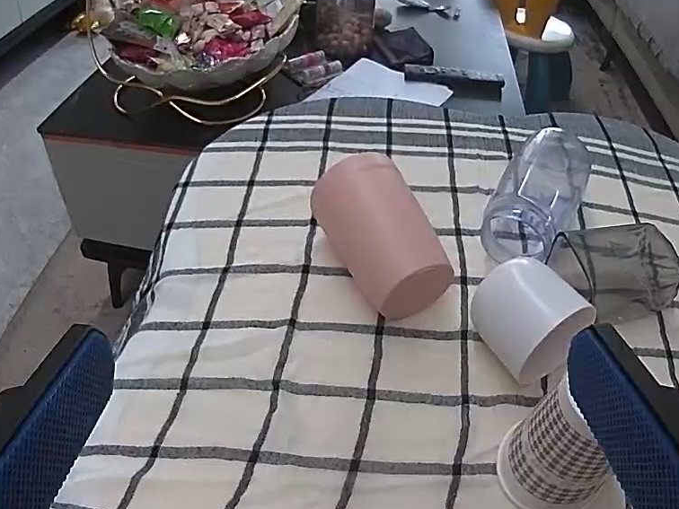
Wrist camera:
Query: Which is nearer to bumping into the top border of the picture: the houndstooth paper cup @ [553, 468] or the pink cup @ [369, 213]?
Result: the pink cup
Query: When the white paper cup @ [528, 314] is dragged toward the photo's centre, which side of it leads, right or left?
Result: left
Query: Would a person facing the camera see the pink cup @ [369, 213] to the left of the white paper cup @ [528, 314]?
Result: no
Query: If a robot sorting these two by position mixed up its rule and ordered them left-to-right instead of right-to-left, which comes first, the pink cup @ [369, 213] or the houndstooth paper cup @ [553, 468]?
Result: the pink cup
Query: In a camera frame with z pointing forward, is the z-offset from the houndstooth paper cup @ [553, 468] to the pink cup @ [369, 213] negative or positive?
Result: positive
